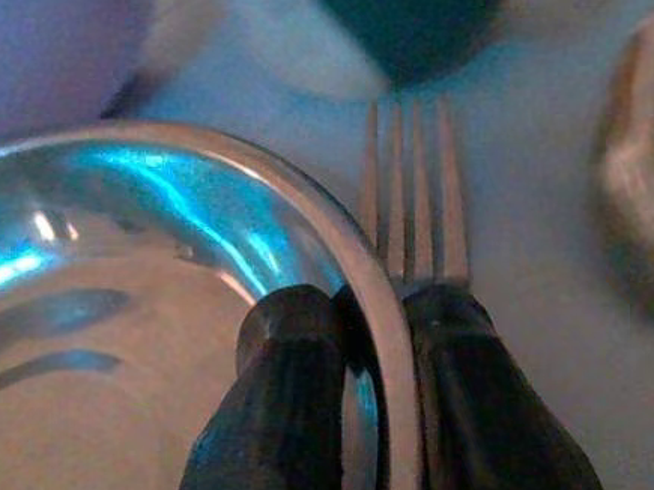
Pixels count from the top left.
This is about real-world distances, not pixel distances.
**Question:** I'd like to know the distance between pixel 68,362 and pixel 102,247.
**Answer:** Roughly 0.027 m.

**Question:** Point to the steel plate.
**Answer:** 32,418

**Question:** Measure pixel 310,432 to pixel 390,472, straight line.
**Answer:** Roughly 0.014 m.

